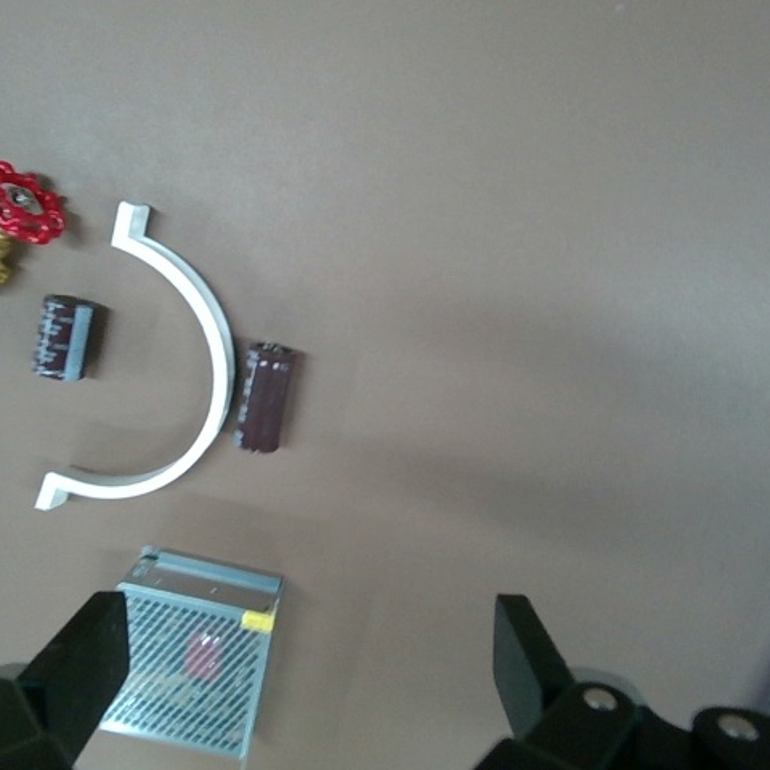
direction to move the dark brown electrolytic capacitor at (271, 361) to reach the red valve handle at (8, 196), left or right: left
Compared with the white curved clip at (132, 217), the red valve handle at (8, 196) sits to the left in the photo.
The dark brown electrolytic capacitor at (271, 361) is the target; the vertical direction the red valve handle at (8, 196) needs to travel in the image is down.
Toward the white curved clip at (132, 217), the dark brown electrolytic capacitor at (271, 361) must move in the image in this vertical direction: up.
